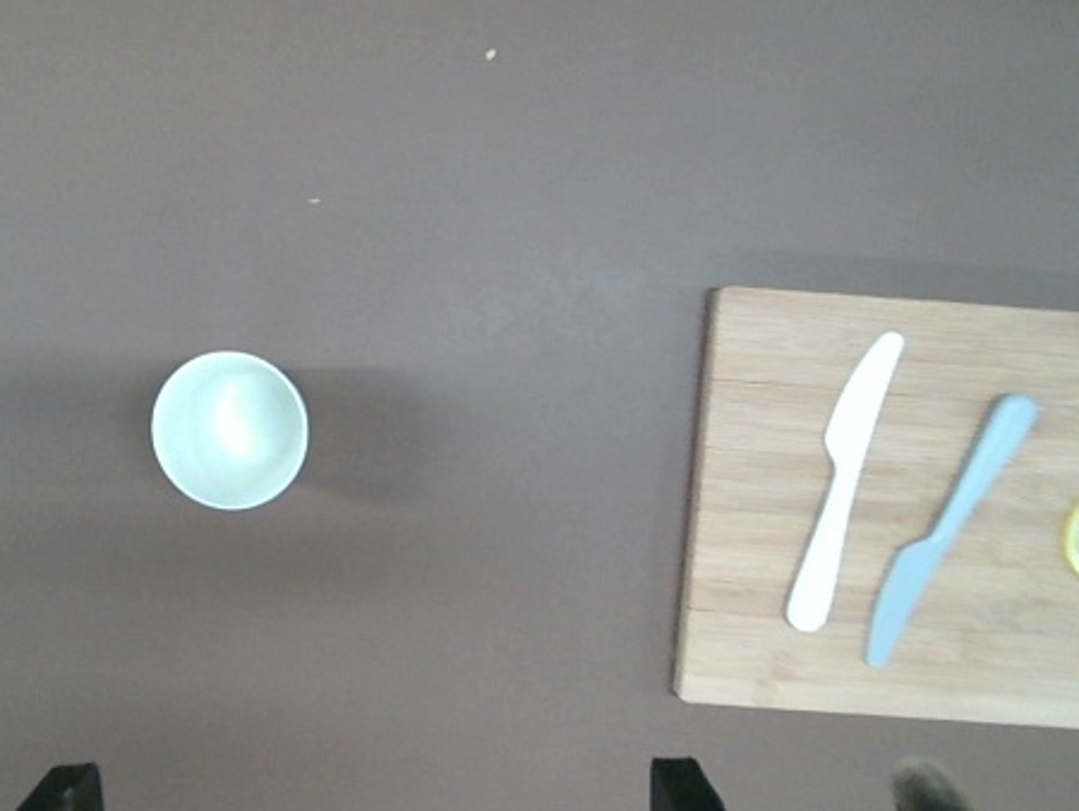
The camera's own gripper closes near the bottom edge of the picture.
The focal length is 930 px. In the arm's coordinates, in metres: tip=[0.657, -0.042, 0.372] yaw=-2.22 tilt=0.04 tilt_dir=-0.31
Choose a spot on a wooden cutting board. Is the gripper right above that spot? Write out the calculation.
Wooden cutting board: pixel (744, 577)
Spot straight below the gripper: (422, 491)
Error right in the image ~ 0.182 m
Error up in the image ~ -0.049 m
Image right, in the arm's axes = (cos(yaw), sin(yaw)) = (cos(-2.22), sin(-2.22)) = (-0.605, -0.797)
Image up, in the arm's axes = (-sin(yaw), cos(yaw)) = (0.797, -0.605)
Move = error right * image right + error up * image up = 0.182 * (-0.605, -0.797) + (-0.049) * (0.797, -0.605) = (-0.149, -0.115) m
New position = tip + move = (0.657, -0.042) + (-0.149, -0.115) = (0.508, -0.157) m
Length of the move = sqrt((-0.149)**2 + (-0.115)**2) = 0.188 m
Lined up (within 0.02 m)? 0.188 >= 0.02, so no
